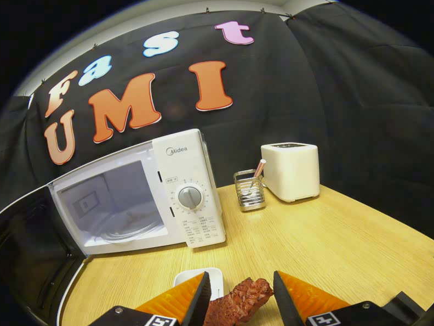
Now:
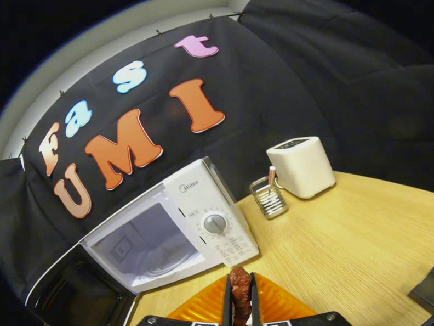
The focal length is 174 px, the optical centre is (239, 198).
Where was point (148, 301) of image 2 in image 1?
[96, 266]
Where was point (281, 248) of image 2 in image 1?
[248, 242]
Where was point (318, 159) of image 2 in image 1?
[309, 167]
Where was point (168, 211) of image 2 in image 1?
[146, 172]
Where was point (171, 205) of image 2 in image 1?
[151, 166]
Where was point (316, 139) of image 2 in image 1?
[314, 147]
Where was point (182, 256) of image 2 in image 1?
[146, 225]
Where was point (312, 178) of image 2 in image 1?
[297, 183]
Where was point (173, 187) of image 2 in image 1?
[161, 148]
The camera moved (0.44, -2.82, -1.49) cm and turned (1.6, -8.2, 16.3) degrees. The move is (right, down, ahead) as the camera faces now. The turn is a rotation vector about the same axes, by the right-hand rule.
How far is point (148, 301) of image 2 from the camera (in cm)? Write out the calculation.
In image 1: (96, 266)
Lens distortion: too large to triangulate
Depth by eye ~ 35.6 cm
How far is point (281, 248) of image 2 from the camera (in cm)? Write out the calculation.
In image 1: (248, 242)
Lens distortion: too large to triangulate
Depth by eye ~ 35.0 cm
